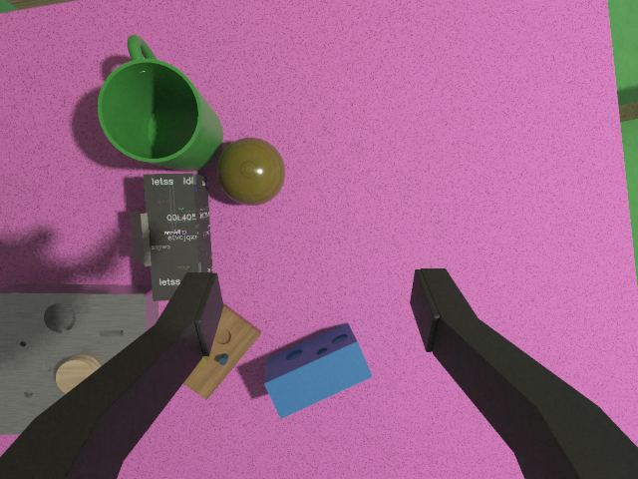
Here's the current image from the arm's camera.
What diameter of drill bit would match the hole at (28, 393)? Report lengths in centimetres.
0.8 cm.

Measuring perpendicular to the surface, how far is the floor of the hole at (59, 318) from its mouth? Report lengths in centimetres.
1.1 cm.

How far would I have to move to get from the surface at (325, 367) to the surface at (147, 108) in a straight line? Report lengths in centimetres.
32.6 cm.

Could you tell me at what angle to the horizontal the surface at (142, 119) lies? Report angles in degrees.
90°.

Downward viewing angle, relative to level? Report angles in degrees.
82°.

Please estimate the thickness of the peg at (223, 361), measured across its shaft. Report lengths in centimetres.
0.8 cm.

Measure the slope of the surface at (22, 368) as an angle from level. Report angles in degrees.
0°.

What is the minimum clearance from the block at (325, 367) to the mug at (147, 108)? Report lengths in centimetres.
23.3 cm.

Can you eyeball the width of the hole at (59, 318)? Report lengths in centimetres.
3.1 cm.

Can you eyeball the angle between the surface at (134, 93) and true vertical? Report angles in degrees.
0°.

